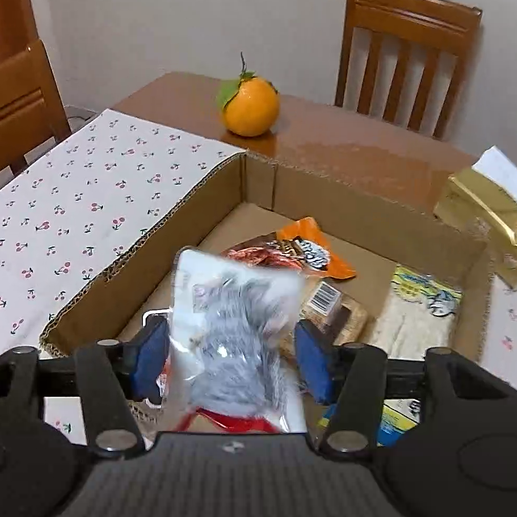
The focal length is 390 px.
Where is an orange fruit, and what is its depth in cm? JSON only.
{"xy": [247, 102], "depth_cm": 46.8}
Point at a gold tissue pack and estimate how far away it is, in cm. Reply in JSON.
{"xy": [472, 204], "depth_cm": 34.7}
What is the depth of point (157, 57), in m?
1.480
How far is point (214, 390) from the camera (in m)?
0.124
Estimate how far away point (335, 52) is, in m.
1.111
